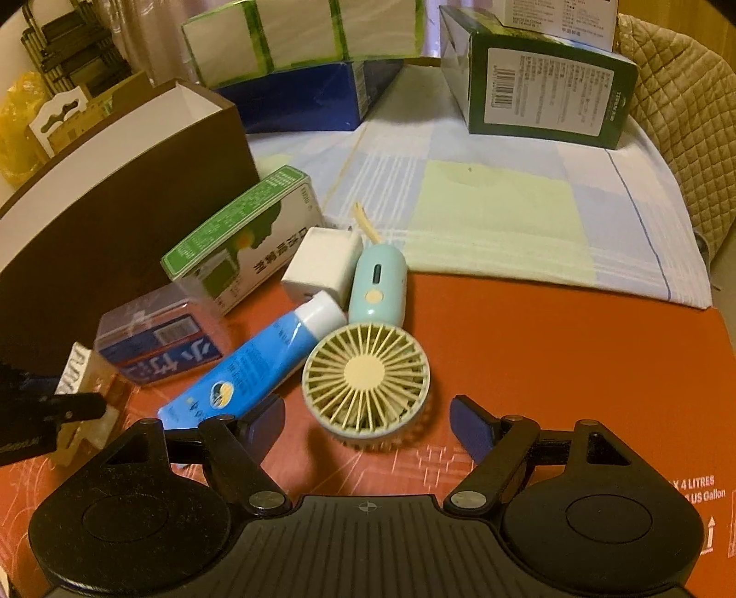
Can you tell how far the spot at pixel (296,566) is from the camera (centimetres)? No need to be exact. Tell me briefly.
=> 4 centimetres from the camera.
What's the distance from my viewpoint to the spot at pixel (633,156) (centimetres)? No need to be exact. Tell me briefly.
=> 30 centimetres.
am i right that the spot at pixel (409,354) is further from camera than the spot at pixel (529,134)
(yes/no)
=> No
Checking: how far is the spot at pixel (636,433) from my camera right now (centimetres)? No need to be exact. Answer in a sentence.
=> It's roughly 15 centimetres from the lens.
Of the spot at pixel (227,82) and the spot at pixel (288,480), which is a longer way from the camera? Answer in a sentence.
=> I think the spot at pixel (227,82).
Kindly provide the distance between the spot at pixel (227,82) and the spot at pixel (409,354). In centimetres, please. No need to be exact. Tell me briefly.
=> Looks like 36 centimetres.
